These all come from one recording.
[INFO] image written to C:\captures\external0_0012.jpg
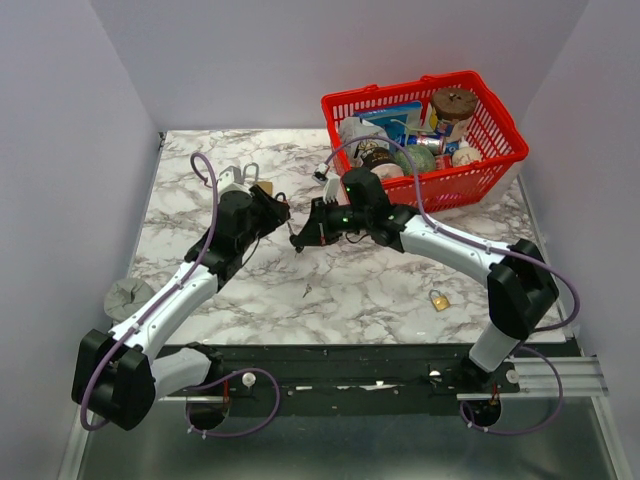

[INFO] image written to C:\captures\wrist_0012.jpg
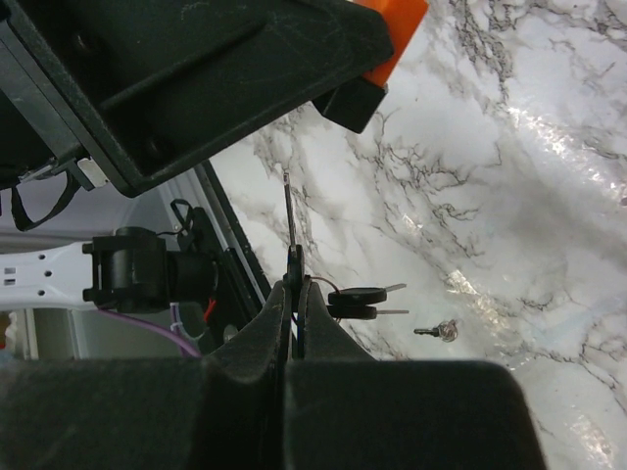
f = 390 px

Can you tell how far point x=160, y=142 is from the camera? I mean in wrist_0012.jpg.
~11.1 cm

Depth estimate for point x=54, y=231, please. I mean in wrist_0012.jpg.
~66.5 cm

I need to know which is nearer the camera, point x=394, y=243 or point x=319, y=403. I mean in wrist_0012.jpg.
point x=319, y=403

